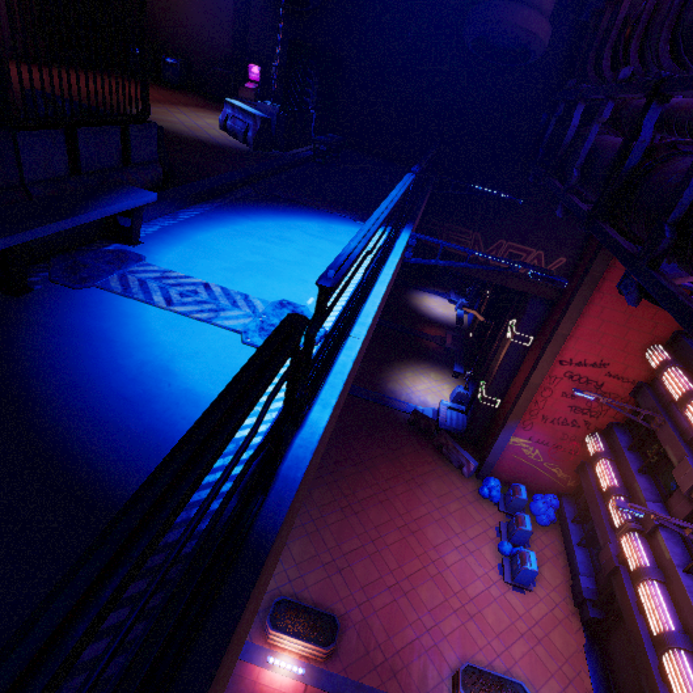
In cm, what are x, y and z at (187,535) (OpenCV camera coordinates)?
(-58, 70, 162)

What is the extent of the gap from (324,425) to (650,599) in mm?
14275

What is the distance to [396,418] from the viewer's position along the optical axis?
23169 mm

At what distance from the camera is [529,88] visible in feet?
46.7

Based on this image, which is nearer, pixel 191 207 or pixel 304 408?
pixel 304 408

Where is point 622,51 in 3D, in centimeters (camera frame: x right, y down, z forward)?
(610, -650, 864)

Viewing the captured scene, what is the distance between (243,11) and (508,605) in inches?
1044

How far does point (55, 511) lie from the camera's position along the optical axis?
260 cm

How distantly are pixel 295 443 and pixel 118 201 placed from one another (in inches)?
149

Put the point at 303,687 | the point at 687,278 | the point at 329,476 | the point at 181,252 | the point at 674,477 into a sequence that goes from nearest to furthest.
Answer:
the point at 181,252 < the point at 687,278 < the point at 303,687 < the point at 674,477 < the point at 329,476

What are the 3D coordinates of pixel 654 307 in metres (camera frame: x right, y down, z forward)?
(11.27, -1.46, 14.65)

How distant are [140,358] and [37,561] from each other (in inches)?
71.1

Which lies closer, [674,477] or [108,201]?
[108,201]

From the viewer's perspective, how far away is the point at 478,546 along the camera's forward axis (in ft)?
57.8

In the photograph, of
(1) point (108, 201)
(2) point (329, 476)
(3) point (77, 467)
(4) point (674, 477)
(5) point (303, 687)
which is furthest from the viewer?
(2) point (329, 476)

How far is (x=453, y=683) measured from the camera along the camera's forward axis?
43.7 feet

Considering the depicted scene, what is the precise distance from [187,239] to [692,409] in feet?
48.5

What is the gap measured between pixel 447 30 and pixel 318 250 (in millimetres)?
12688

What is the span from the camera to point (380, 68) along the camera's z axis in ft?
49.6

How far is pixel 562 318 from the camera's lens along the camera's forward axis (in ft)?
51.2

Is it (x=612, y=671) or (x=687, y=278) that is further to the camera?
(x=612, y=671)

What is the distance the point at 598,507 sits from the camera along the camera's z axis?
660 inches

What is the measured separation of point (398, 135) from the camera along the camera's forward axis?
15.9 m
